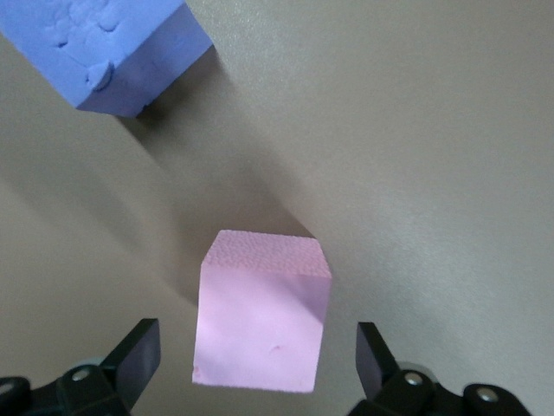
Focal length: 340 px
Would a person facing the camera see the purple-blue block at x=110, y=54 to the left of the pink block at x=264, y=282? no
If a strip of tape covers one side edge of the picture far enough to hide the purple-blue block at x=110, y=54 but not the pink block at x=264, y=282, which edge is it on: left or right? left
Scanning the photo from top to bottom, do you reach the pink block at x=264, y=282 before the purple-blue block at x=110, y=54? no
